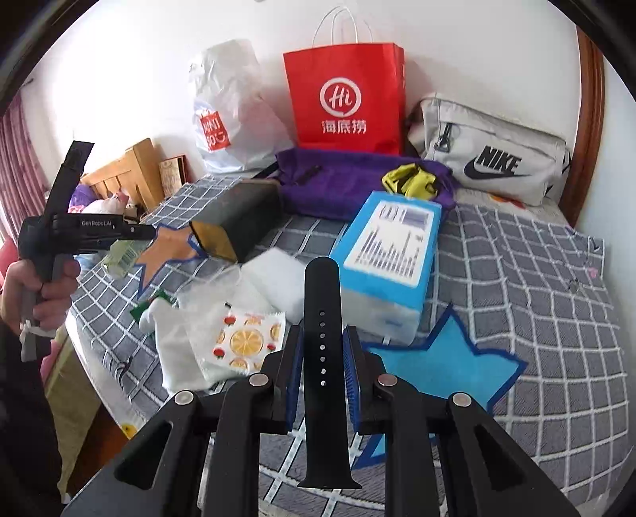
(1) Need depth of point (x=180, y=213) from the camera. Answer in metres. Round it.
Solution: Approx. 0.44 m
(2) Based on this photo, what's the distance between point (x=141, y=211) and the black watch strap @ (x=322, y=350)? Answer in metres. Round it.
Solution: Approx. 1.32 m
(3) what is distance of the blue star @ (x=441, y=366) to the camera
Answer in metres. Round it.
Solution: Approx. 0.18 m
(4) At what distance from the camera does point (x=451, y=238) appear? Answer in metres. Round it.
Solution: Approx. 0.30 m
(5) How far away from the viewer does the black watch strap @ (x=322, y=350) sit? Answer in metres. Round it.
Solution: Approx. 0.11 m
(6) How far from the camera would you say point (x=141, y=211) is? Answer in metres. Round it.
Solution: Approx. 0.98 m
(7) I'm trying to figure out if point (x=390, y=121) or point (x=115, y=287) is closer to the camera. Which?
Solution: Point (x=115, y=287)
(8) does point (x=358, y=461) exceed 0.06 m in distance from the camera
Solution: Yes
